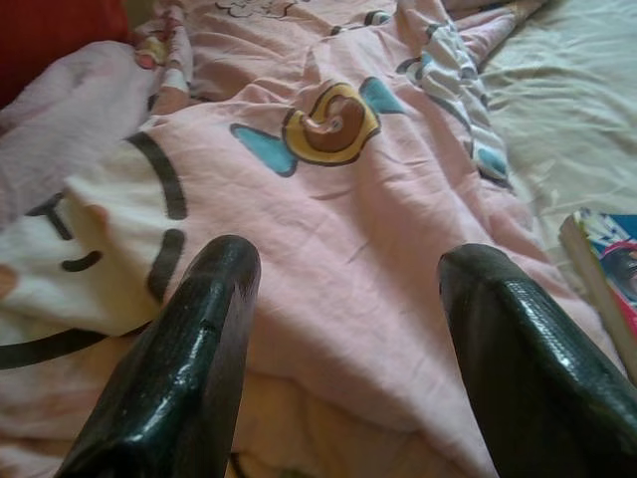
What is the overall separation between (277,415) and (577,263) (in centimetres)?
23.3

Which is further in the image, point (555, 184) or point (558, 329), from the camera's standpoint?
point (555, 184)

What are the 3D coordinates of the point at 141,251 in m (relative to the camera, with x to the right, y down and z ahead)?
(-0.082, 0.006, 0.187)

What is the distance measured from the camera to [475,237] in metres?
0.24

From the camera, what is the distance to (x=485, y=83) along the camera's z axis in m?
0.44

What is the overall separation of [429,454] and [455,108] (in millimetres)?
269

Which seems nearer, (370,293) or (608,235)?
(370,293)

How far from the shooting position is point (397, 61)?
1.282 feet

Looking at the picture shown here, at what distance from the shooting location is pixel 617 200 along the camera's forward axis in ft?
1.05

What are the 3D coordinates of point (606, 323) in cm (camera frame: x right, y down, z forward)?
(18.3, 5.3, 24.8)

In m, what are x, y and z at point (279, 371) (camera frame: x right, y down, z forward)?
(-0.018, 0.061, 0.184)

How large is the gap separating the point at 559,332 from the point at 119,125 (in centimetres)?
34.4

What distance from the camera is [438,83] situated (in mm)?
359

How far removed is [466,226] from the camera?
0.789 ft

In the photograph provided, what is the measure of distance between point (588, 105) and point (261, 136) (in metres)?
0.35

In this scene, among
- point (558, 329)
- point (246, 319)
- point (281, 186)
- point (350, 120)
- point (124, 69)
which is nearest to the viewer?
point (558, 329)

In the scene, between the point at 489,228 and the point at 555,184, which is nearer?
the point at 489,228

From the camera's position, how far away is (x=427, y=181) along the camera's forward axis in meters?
0.26

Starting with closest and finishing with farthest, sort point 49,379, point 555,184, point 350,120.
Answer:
point 49,379
point 350,120
point 555,184

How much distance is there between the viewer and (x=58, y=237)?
0.642 ft

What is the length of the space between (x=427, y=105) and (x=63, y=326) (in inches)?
11.91

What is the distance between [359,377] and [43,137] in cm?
26.6

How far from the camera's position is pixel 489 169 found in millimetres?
317
